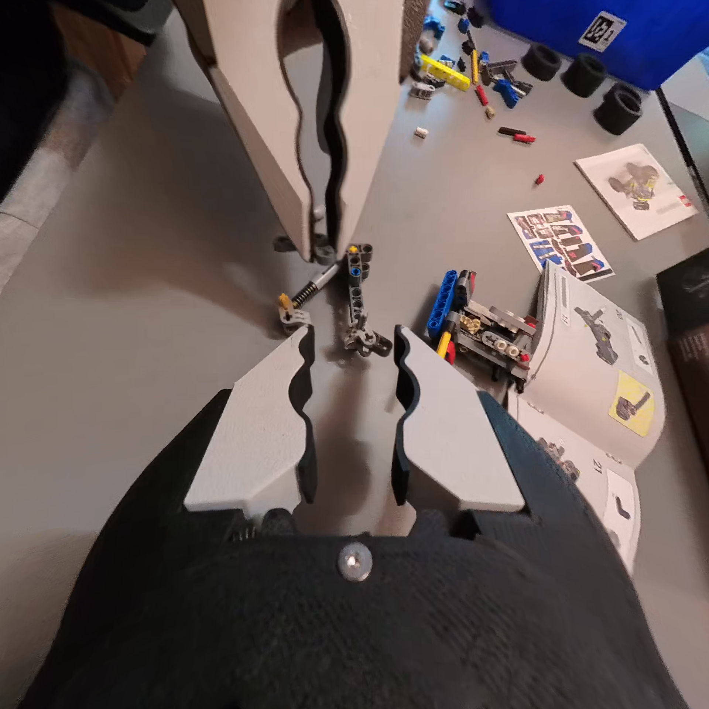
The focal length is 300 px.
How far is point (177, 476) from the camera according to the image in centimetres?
6.7

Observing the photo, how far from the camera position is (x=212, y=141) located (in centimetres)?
19.9

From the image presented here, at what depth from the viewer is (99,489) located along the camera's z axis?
0.13m

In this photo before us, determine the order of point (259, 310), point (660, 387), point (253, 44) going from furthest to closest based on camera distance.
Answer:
1. point (660, 387)
2. point (259, 310)
3. point (253, 44)

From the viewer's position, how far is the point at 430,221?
230 mm

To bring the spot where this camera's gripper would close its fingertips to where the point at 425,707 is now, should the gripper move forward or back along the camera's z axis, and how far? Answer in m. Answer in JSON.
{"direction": "back", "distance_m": 0.116}

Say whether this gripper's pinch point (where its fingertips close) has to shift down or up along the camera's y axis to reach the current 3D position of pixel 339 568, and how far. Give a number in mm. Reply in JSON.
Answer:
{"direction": "down", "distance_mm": 50}

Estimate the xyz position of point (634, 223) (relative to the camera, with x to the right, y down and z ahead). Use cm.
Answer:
(28.4, -13.3, 30.1)

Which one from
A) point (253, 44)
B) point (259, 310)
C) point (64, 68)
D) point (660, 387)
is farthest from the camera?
point (64, 68)

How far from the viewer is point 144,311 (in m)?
0.15

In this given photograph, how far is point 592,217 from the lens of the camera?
11.39 inches

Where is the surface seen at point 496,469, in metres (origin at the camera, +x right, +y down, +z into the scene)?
(0.033, 0.027, 0.069)

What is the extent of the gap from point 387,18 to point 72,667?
16.9cm

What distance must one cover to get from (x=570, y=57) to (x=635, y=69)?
9.4cm

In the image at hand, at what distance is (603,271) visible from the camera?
10.44 inches

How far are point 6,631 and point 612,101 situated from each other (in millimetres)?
618

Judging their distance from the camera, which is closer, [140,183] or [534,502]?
[534,502]

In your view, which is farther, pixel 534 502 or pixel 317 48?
pixel 317 48

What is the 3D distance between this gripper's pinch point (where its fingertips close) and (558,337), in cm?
14.6

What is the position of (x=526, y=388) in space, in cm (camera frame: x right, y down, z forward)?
(11.2, 2.2, 19.4)

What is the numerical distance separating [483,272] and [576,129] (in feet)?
0.89

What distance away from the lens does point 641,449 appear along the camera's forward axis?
19.8 cm

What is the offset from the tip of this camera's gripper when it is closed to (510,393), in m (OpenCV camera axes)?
(0.102, 0.040, 0.041)

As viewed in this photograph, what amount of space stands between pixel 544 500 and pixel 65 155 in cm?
36.0

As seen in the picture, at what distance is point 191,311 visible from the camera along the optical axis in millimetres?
160

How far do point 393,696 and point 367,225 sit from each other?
22.1 cm

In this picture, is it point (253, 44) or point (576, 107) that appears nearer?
point (253, 44)
